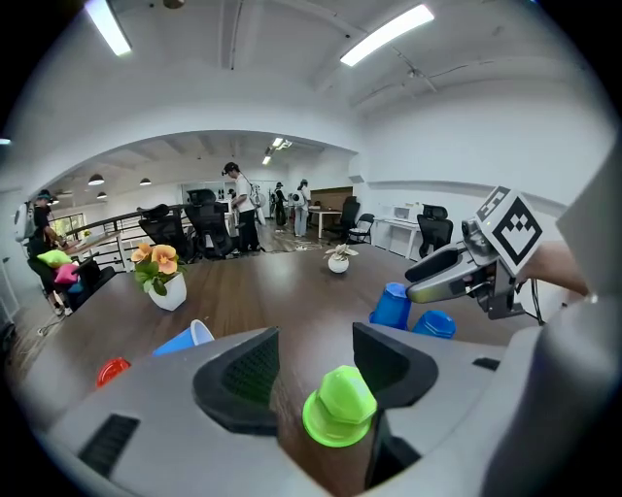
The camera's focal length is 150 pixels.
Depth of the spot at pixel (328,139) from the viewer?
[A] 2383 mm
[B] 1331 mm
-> [A] 2383 mm
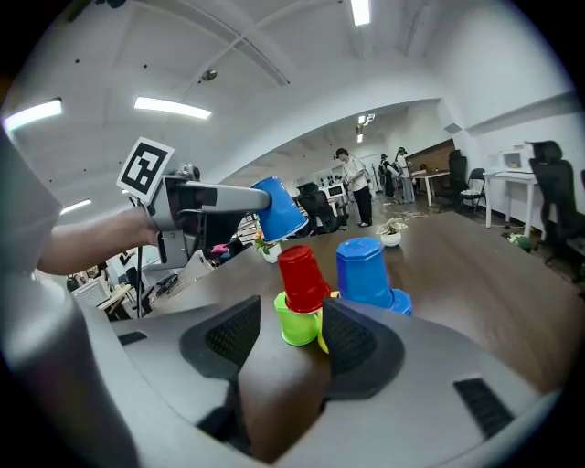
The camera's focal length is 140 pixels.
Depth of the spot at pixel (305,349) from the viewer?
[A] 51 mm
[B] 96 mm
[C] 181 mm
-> [C] 181 mm
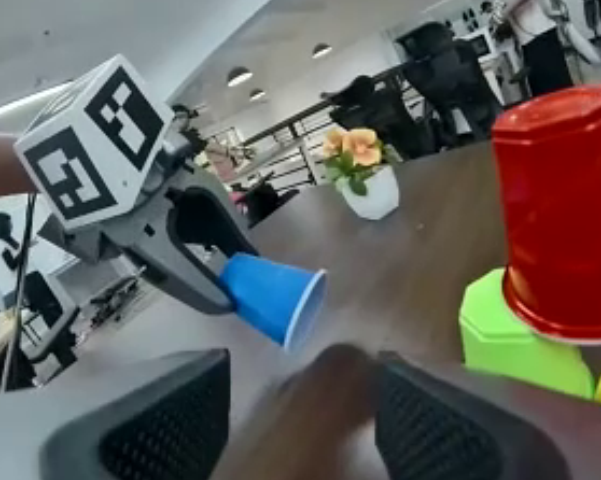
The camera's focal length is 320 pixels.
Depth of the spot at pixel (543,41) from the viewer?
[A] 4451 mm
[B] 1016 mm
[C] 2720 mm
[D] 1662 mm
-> [D] 1662 mm
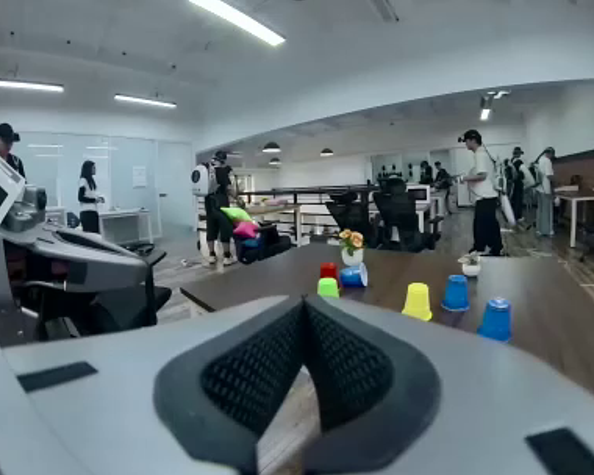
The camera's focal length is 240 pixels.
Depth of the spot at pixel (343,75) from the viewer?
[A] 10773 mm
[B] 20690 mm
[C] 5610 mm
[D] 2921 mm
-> [D] 2921 mm
